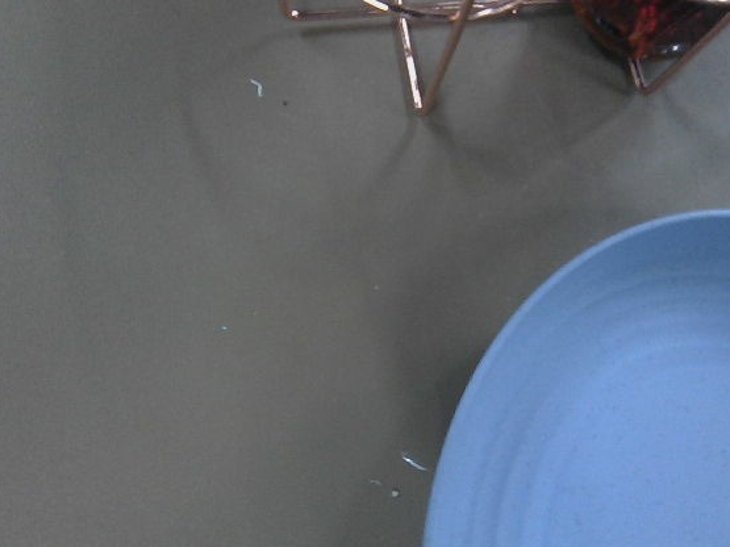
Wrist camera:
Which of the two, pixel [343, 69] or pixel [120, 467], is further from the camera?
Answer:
pixel [343, 69]
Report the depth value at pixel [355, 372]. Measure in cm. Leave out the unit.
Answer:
20
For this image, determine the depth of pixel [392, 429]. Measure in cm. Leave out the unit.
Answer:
20
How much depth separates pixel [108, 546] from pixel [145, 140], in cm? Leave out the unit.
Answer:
3
